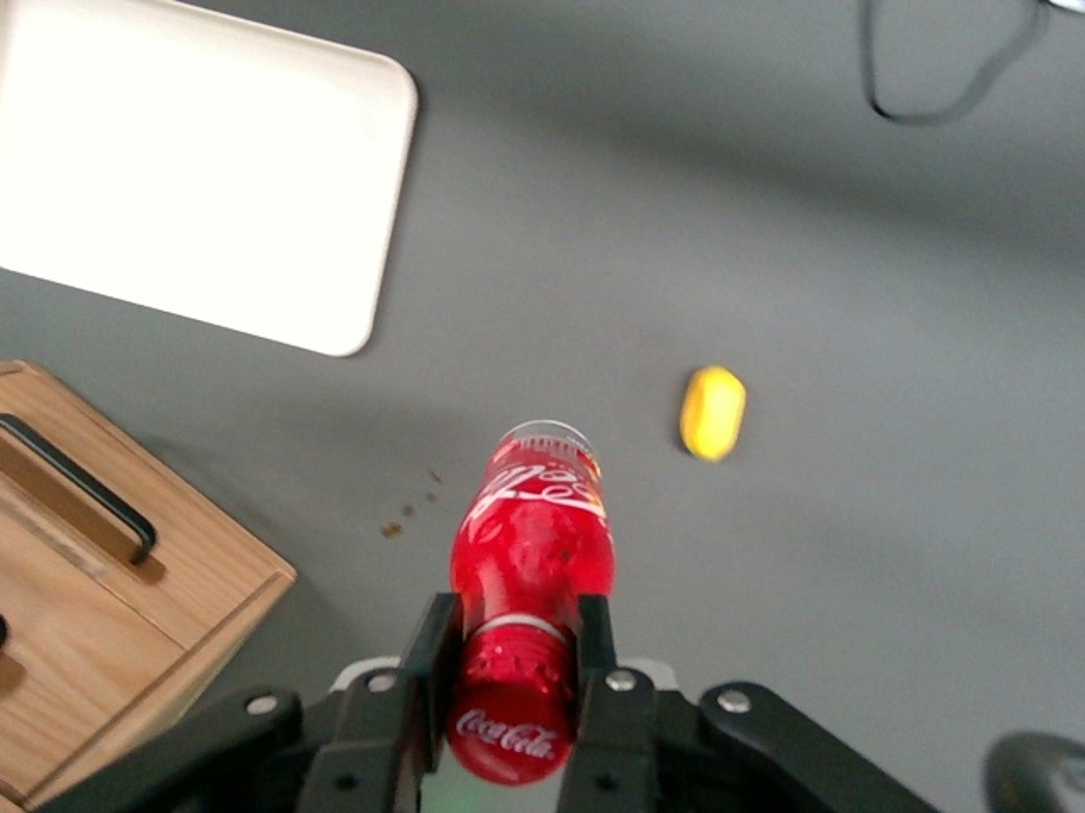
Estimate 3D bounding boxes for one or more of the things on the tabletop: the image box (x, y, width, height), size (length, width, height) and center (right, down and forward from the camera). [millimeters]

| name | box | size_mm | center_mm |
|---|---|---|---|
| yellow oval object | [680, 366, 66, 96] | [81, 49, 45] | [153, 5, 590] |

